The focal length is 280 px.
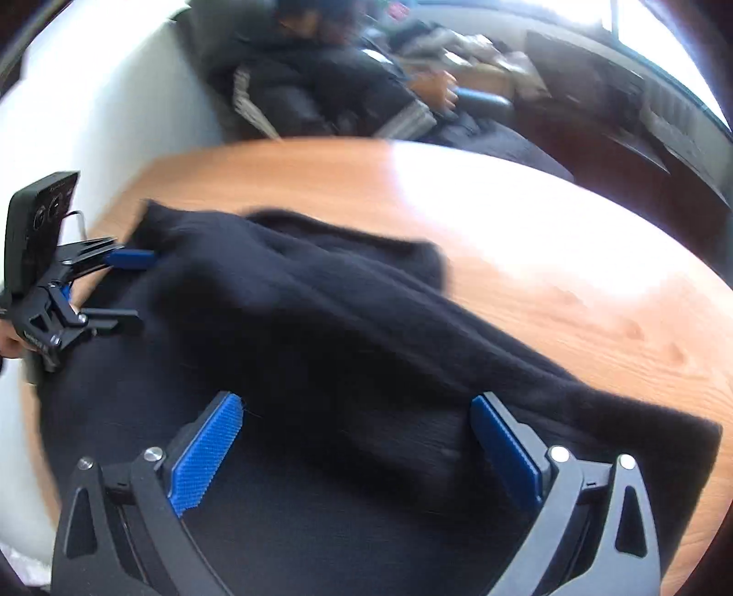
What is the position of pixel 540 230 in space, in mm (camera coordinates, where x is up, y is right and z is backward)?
(58, 128, -163)

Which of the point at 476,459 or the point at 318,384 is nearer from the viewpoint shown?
the point at 476,459

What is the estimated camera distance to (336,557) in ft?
0.289

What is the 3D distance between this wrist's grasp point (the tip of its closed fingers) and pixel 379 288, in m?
0.049

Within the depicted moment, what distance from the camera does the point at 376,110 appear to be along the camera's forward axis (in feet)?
1.205

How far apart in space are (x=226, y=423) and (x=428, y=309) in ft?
0.327

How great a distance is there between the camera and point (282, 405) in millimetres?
127

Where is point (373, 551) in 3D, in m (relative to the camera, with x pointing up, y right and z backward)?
(-0.100, 0.007, -0.088)

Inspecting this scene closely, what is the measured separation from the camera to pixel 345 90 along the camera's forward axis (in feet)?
1.232

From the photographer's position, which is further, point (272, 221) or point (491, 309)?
point (272, 221)

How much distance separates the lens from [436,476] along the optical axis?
0.099m

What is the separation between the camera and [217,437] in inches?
3.59

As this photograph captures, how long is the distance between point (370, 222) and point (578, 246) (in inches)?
6.02

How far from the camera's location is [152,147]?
512 mm

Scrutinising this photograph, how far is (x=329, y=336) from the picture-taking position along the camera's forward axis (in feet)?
0.413

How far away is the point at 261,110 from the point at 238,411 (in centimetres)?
45.5

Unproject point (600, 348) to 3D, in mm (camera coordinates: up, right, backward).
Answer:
(-20, 139, -117)

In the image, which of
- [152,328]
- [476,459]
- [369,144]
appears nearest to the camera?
[476,459]

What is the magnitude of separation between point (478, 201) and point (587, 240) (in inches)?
3.55

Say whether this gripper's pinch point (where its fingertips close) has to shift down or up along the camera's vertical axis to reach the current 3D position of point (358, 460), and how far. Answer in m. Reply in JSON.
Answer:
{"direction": "down", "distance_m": 0.026}

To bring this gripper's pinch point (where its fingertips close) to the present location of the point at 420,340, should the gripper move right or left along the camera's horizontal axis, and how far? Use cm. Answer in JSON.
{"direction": "right", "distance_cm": 2.6}

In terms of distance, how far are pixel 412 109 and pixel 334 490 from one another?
48.4 cm

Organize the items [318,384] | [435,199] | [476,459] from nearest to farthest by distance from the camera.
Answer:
[476,459] < [318,384] < [435,199]

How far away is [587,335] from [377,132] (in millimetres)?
394

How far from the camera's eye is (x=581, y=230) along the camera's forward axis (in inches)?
6.17

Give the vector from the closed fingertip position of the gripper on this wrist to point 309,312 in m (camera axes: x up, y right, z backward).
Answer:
(0.037, -0.023, 0.000)

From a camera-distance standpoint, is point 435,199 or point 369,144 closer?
point 435,199
